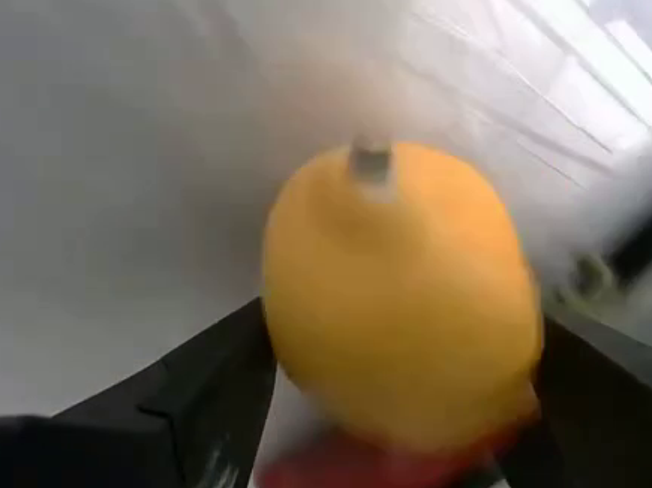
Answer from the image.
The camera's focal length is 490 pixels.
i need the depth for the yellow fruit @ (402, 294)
approx. 77 mm
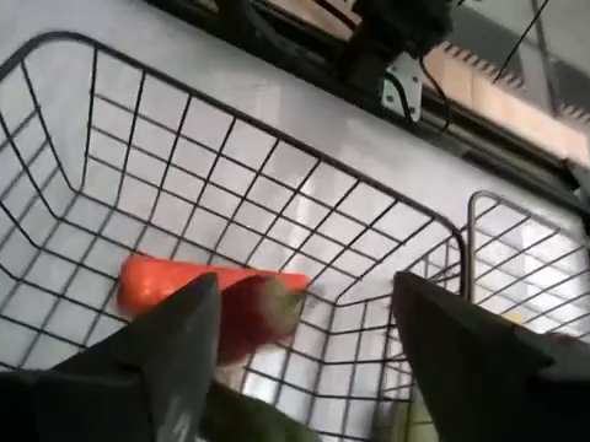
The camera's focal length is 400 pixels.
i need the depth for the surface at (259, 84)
approx. 446 mm
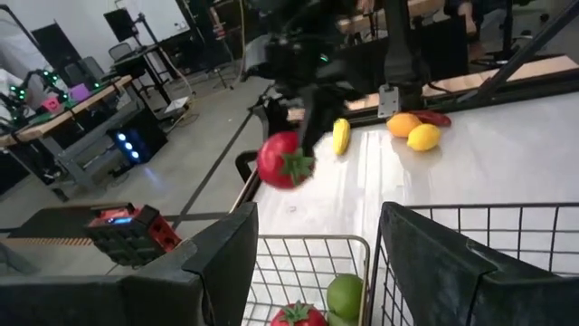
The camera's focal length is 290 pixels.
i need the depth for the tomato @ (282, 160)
approx. 332 mm
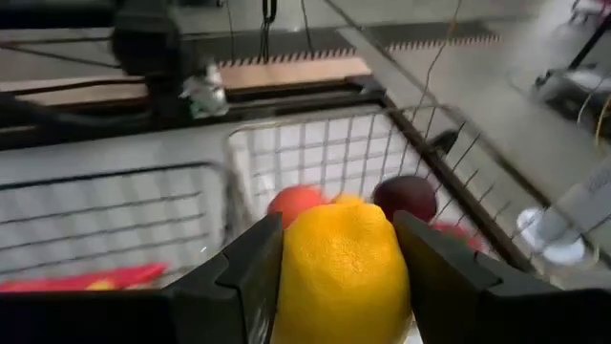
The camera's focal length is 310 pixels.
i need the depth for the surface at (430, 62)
approx. 2987 mm
